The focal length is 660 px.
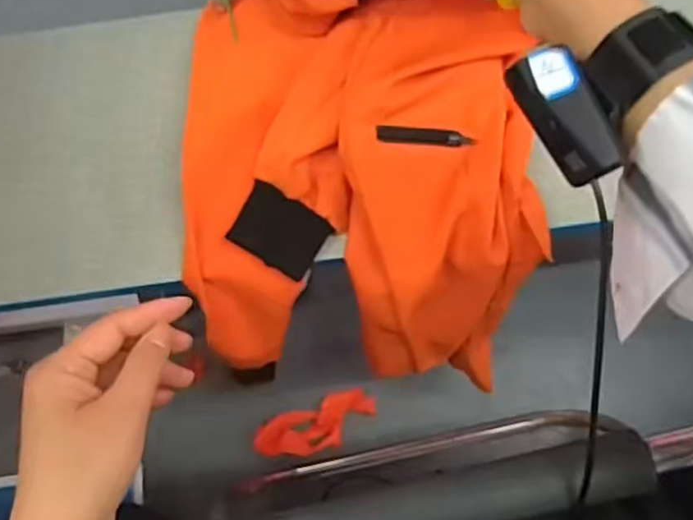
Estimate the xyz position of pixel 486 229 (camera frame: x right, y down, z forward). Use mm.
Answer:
(119, -27, 563)

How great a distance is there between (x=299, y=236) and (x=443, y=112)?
6.47 inches

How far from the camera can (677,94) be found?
31.2cm

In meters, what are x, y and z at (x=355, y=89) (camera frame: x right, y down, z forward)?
(0.007, -0.140, 0.528)

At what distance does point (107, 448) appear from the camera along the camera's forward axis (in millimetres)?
314

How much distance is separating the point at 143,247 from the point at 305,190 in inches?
6.70

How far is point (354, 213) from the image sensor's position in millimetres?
574

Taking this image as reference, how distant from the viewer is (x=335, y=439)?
3.244ft

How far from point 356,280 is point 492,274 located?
121 mm

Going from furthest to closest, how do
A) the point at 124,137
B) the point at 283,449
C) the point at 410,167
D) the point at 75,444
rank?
1. the point at 283,449
2. the point at 124,137
3. the point at 410,167
4. the point at 75,444

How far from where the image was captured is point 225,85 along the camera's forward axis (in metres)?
0.58

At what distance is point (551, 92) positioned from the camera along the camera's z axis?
32.6cm

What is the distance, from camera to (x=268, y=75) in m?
0.57

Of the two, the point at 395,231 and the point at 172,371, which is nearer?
the point at 172,371

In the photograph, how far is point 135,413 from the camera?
32.6 centimetres

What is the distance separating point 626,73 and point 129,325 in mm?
287

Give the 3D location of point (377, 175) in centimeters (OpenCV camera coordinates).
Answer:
(2.5, -7.0, 53.9)

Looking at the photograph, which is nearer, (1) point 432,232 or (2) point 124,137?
(1) point 432,232

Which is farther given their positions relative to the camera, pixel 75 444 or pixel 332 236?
pixel 332 236

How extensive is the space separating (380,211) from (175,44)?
0.31m

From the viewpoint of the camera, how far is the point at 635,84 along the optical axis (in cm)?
32.4

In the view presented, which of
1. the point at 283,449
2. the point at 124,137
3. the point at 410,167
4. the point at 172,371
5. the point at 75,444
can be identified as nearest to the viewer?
the point at 75,444

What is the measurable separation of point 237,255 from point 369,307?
128 mm
